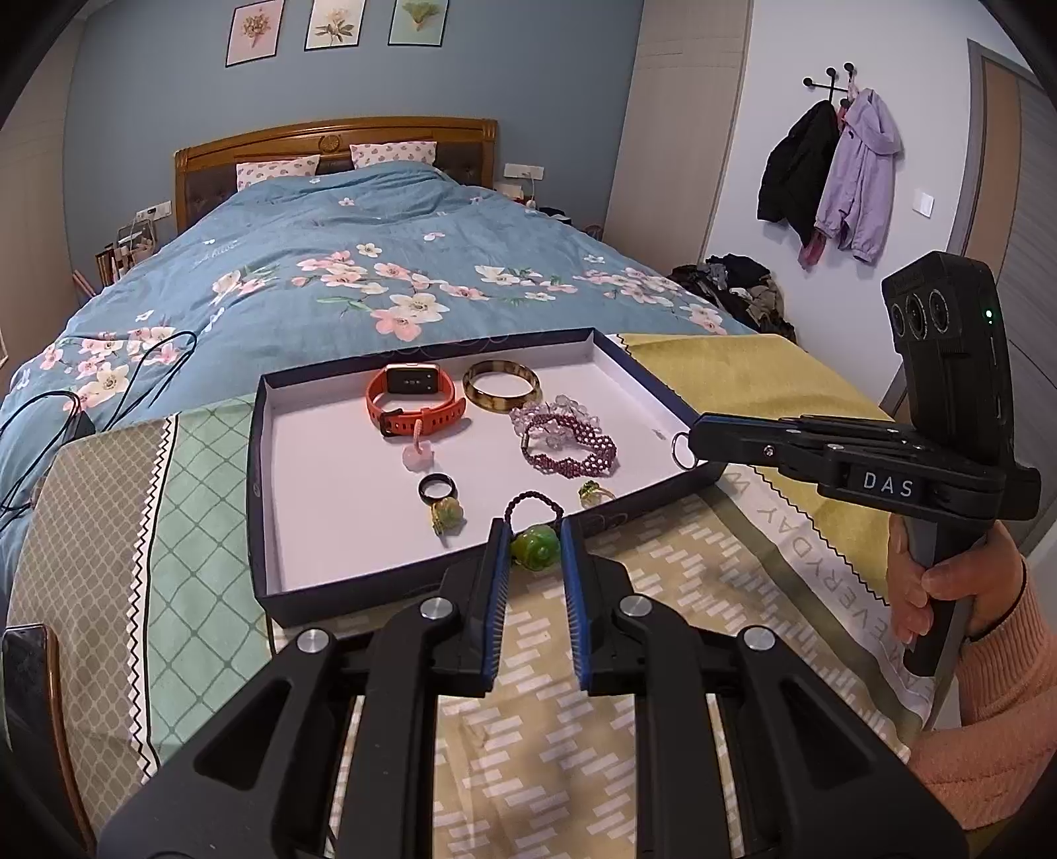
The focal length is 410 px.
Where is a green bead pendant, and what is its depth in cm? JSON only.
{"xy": [537, 547], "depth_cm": 12.3}
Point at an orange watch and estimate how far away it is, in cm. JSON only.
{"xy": [401, 380], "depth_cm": 29.9}
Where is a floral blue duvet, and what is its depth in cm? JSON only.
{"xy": [380, 258], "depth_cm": 78.5}
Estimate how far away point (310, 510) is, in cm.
21.0
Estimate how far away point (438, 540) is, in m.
0.21
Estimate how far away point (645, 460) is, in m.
0.29
